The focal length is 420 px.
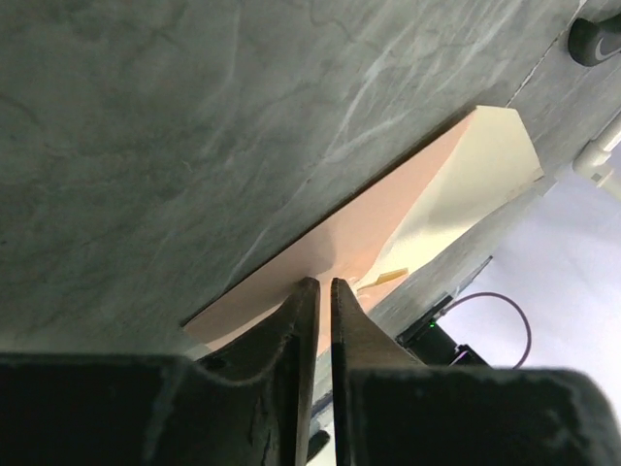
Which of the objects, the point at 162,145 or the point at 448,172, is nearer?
the point at 162,145

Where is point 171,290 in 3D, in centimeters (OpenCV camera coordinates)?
(-3.1, 1.3, 9.5)

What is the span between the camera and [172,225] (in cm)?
7.9

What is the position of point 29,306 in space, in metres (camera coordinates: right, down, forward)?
(-0.045, 0.012, 0.069)

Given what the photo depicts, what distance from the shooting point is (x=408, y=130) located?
119 millimetres

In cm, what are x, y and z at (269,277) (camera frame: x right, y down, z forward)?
(-1.2, 1.3, 12.3)

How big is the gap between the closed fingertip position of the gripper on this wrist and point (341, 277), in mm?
23

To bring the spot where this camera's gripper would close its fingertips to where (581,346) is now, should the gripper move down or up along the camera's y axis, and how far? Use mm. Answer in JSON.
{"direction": "down", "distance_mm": 203}

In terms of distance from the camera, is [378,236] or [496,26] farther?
[378,236]

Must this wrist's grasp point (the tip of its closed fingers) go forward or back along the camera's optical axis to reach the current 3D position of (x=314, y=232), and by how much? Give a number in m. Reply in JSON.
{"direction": "back", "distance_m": 0.028}

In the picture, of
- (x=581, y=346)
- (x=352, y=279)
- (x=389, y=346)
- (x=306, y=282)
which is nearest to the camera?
(x=389, y=346)

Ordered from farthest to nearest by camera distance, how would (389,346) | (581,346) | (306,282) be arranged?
(581,346)
(306,282)
(389,346)

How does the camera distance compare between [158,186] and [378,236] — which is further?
[378,236]

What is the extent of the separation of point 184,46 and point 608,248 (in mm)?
854

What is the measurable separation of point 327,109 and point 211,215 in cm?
3.2

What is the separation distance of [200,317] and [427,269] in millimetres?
261

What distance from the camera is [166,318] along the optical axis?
10.3 cm

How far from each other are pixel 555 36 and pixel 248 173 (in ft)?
0.443

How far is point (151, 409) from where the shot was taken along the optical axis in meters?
0.032

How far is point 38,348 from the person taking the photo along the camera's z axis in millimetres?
78

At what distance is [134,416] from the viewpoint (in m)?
0.032

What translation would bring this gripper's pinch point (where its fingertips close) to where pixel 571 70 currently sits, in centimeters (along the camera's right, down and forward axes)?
(12.7, -10.0, 5.1)

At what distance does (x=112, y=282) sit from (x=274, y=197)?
3.7cm

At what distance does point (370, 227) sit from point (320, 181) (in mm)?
50

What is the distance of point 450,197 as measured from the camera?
20.0 cm

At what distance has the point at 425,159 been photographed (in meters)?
0.138

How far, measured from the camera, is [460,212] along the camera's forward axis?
9.25 inches
